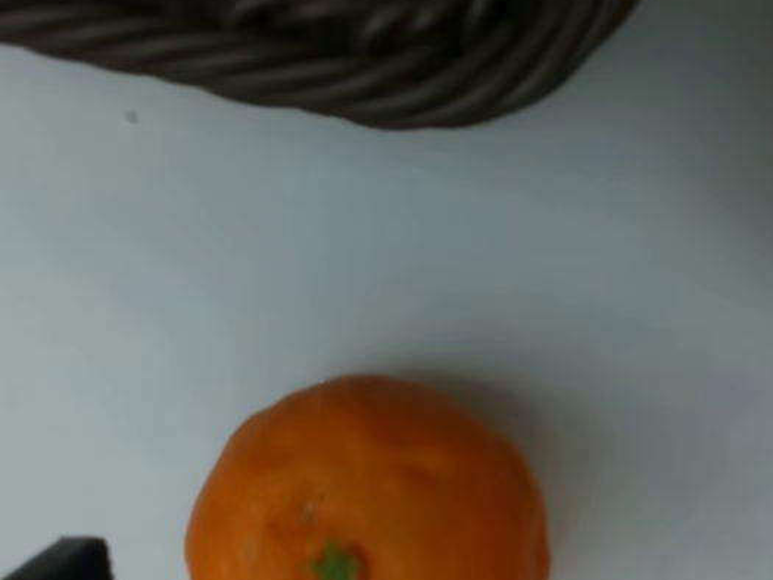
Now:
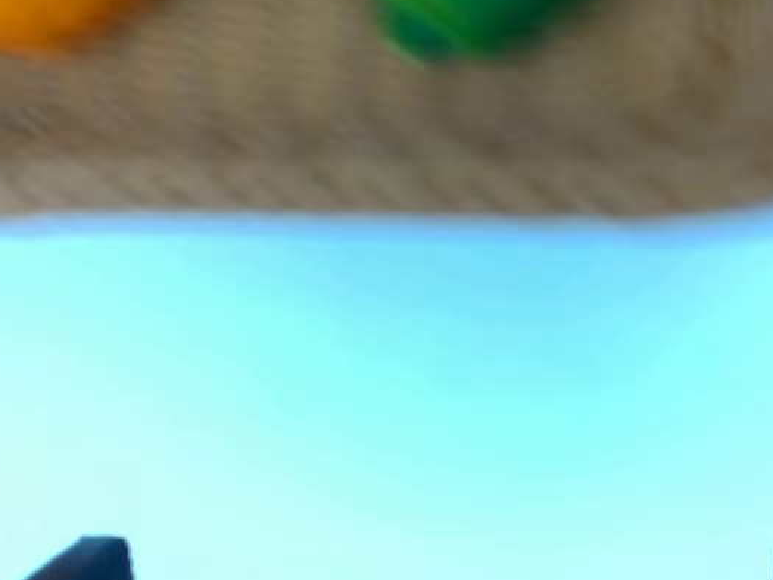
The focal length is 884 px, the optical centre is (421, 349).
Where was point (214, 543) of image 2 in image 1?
out of view
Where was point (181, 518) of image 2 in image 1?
out of view
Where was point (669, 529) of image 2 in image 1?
out of view
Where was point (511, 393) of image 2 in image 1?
out of view
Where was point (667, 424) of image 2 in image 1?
out of view
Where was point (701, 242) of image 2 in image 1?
out of view
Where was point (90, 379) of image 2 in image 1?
out of view
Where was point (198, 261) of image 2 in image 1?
out of view
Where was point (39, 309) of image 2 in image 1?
out of view
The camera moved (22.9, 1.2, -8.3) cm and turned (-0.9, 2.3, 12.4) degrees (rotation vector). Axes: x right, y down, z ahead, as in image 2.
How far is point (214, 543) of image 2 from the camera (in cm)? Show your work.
Same point in image 1: out of view, so can't triangulate
Estimated depth ≈ 28.9 cm
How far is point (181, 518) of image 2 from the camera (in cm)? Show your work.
Same point in image 1: out of view, so can't triangulate
Estimated depth ≈ 29.0 cm
